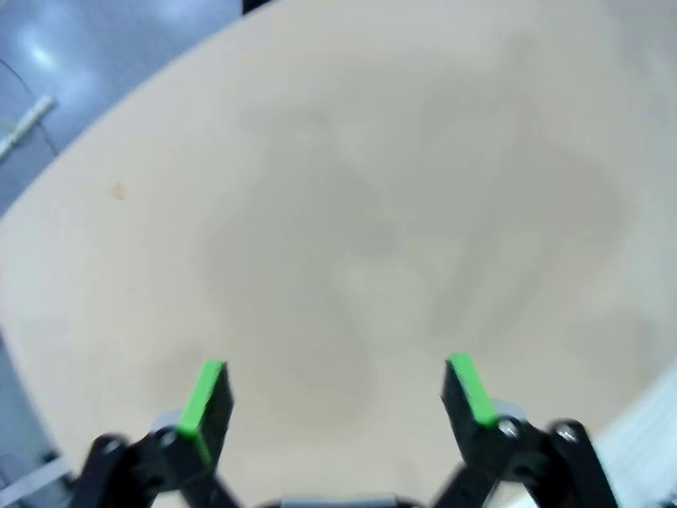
Any idea how far the point at 57,212 is from the point at 122,160?
a: 40.2 centimetres
b: 25.8 centimetres
c: 10.7 centimetres
d: 16.6 centimetres
Answer:
c
What is the depth value of the point at 248,358?
a: 19.2 centimetres
b: 33.8 centimetres
Answer:
b
What's the camera's distance to the point at 122,160?
a: 78.4 centimetres
b: 35.7 centimetres
Answer:
b
What's the range from the camera to the point at 57,212?
a: 35.9 centimetres
b: 21.6 centimetres
Answer:
a
Report the depth value at the point at 402,323.
a: 53.0 centimetres
b: 13.0 centimetres
c: 33.2 centimetres
d: 20.8 centimetres
Answer:
c
Using depth, how far is the point at 404,449 from the point at 402,323?
a: 12.1 centimetres
b: 7.4 centimetres
Answer:
a
Let me know the depth of the point at 456,97.
a: 79.4 centimetres
b: 52.0 centimetres
c: 121.2 centimetres
d: 34.0 centimetres
Answer:
d
